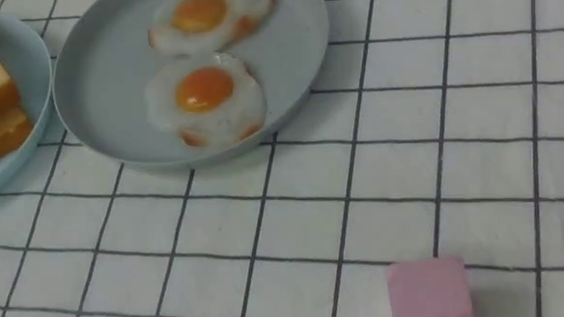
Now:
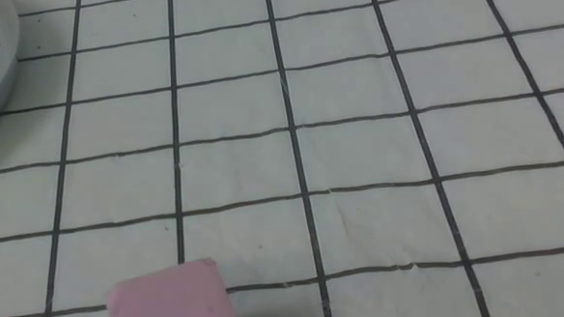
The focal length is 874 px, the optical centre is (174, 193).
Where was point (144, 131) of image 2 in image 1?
[417, 124]
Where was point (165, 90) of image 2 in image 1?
[437, 88]
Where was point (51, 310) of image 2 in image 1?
[342, 259]
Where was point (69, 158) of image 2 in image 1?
[358, 139]
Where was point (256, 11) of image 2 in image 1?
[521, 20]
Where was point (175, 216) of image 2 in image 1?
[435, 201]
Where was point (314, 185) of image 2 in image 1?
[545, 192]
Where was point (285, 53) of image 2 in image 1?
[540, 66]
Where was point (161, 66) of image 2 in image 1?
[436, 65]
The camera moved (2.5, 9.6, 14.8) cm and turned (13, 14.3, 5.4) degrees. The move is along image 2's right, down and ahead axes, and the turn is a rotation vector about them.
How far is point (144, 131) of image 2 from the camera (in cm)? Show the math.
Same point in image 1: (417, 124)
Lens distortion: small
With the camera's turn undone = (417, 124) rotated by (-13, -14.3, -5.4) degrees = (195, 311)
Shift in y = 311 - 131 = 180 px
Pixels from centre = 311 - 193 = 118 px
Depth = (focal length * move down - pixels from centre * move ahead) / shift = (874 * 9.6 - 118 * 14.8) / 180 = (8390.4 - 1746.4) / 180 = 6644 / 180 = 36.9 cm
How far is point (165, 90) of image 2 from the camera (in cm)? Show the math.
Same point in image 1: (437, 88)
Lens distortion: small
With the camera's turn undone = (437, 88) rotated by (-13, -14.3, -5.4) degrees = (209, 275)
Shift in y = 275 - 90 = 185 px
Pixels from centre = 275 - 193 = 82 px
Depth = (focal length * move down - pixels from centre * move ahead) / shift = (874 * 9.6 - 82 * 14.8) / 185 = (8390.4 - 1213.6) / 185 = 7176.8 / 185 = 38.8 cm
